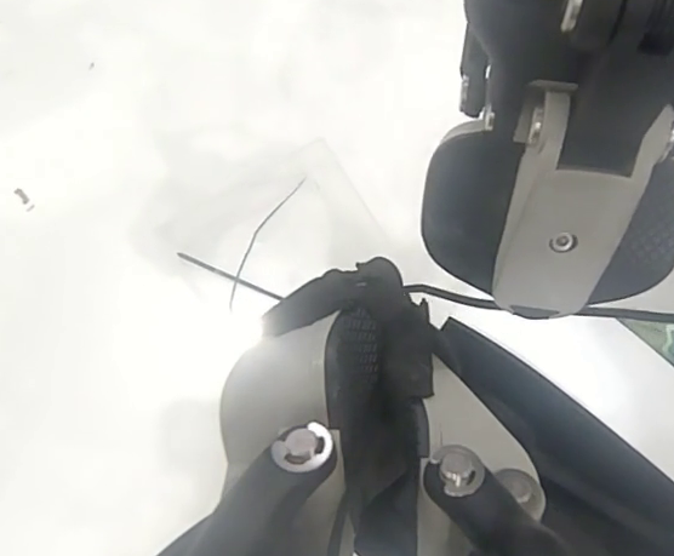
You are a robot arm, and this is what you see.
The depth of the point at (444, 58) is 34 centimeters.
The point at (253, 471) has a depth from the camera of 9 centimeters.
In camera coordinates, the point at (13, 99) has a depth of 30 centimeters.
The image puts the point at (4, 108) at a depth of 30 centimeters.
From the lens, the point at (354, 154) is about 32 centimeters away.
